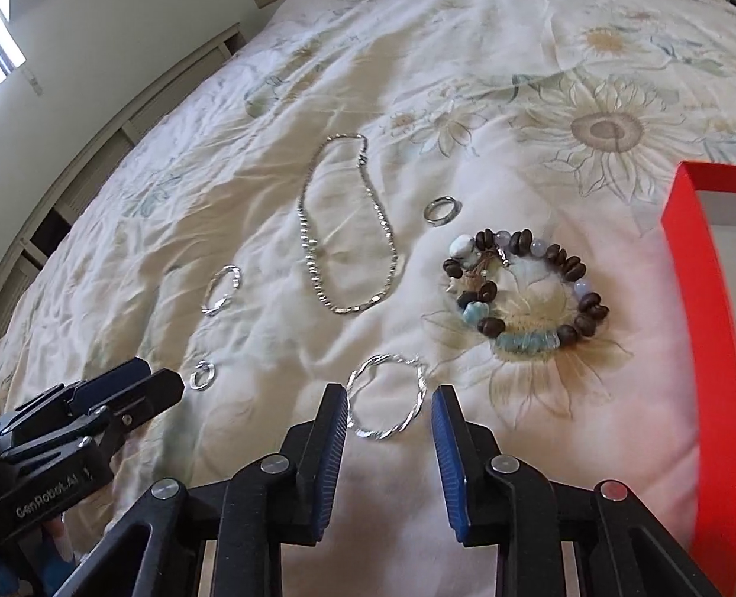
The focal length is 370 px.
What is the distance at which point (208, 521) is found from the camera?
0.060 m

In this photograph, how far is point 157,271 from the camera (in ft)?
0.861

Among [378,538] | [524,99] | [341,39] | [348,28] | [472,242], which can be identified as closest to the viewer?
[378,538]

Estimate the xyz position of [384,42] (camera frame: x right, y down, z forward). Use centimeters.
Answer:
(1.5, -31.2, 36.4)

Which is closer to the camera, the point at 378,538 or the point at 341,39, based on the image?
the point at 378,538

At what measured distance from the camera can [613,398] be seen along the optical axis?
11.3 centimetres

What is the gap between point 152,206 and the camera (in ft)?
1.164

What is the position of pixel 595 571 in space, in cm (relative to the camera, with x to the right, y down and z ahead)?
(4.1, 5.1, 4.3)

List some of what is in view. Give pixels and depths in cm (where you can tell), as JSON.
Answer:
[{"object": "twisted silver hoop", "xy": [388, 397]}, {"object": "red box", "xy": [700, 325], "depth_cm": 8.9}, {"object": "beaded bracelet", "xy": [522, 291]}]

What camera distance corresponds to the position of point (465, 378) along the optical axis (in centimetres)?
14.2

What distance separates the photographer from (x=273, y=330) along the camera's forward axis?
0.198m

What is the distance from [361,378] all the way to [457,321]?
5.1cm

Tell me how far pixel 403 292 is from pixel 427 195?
6.9cm

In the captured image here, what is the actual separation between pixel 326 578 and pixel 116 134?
1.709 m

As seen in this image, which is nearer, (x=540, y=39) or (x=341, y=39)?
(x=540, y=39)

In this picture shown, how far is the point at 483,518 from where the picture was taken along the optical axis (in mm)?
63

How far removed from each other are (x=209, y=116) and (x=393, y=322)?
0.600m

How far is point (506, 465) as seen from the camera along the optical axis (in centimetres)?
7.5
